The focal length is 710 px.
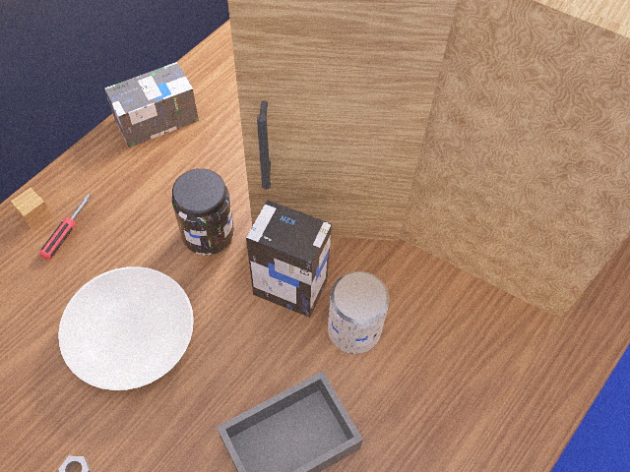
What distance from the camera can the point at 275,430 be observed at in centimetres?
91.3

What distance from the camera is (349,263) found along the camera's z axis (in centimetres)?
104.1

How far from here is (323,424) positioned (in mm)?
918

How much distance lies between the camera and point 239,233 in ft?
3.484

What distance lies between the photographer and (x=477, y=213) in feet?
3.002

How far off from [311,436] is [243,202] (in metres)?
0.371

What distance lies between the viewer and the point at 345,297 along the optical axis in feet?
2.925

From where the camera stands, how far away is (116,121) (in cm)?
114.4

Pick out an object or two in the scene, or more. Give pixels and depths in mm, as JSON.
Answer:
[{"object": "box", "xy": [153, 104], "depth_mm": 1085}]

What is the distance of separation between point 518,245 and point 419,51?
321mm

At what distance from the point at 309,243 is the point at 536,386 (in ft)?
1.210

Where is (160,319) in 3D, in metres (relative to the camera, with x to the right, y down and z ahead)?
(-0.213, 0.115, 0.986)

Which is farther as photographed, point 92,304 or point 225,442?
point 92,304

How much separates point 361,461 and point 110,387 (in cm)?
33.0

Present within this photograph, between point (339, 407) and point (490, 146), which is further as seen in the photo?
point (339, 407)

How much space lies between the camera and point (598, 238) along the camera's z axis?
2.719 ft

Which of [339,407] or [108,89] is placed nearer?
[339,407]

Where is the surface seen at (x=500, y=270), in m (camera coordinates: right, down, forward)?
(0.257, 0.048, 0.989)
